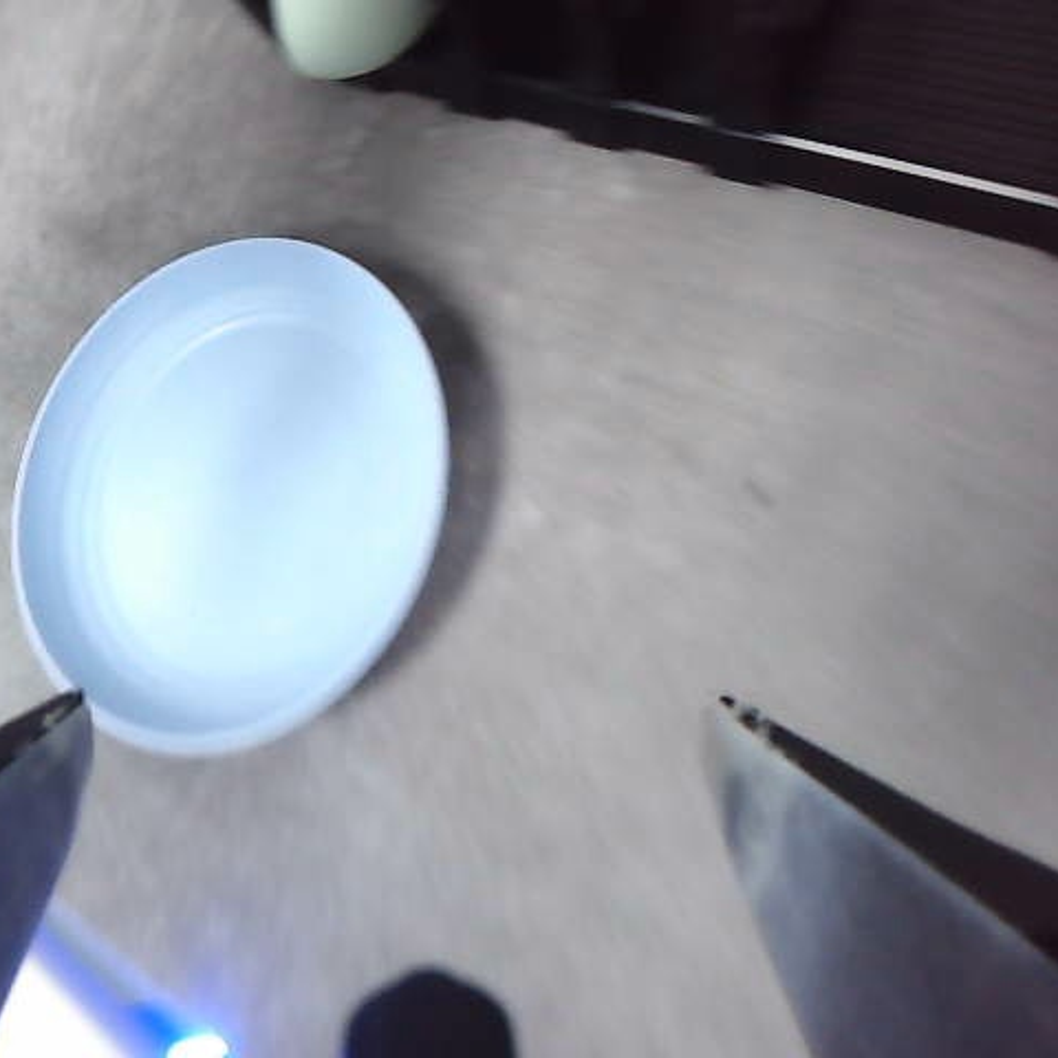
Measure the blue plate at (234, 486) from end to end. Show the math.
True size: about 20.0 cm
Edges: (153, 751), (309, 243)
Size in the image = sqrt((309 - 153)^2 + (751 - 243)^2) = 531 px
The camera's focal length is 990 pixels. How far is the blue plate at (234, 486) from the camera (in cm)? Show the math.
Distance from the camera = focal length * true size / size in the image = 990 * 20.0 / 531 = 37.3 cm
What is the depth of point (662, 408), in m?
0.335
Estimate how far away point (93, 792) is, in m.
0.403
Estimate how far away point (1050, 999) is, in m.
0.076
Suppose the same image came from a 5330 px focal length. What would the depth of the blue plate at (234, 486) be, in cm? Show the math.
Distance from the camera = focal length * true size / size in the image = 5330 * 20.0 / 531 = 200.8 cm
